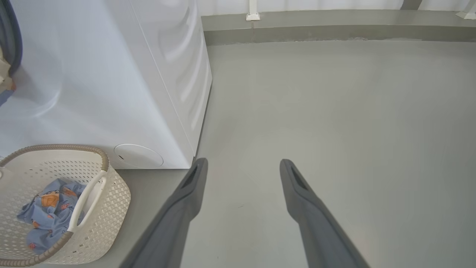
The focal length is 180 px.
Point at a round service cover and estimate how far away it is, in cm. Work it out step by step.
Position in the image: (138, 156)
Endpoints: (114, 150), (162, 163)
Size in the image = √((162 − 114)² + (163 − 150)²) = 50 px
Physical size ≈ 9.6 cm
Depth = focal length × physical size ÷ size in the image = 180 × 9.6 ÷ 50 = 34.6 cm
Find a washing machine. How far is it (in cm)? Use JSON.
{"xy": [93, 93], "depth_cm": 25.4}
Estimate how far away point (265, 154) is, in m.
0.437
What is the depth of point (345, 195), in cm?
35.7
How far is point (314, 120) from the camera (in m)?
0.491
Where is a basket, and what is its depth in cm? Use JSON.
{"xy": [112, 194], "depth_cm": 32.4}
